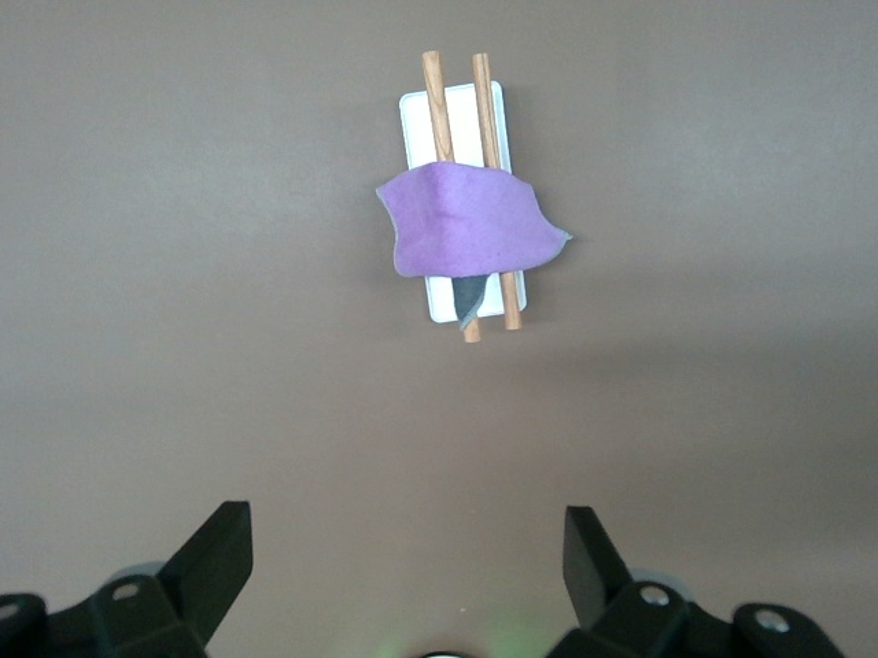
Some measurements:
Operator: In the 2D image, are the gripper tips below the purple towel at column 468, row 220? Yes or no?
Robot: Yes.
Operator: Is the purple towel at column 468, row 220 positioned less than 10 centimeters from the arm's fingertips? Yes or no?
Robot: No.
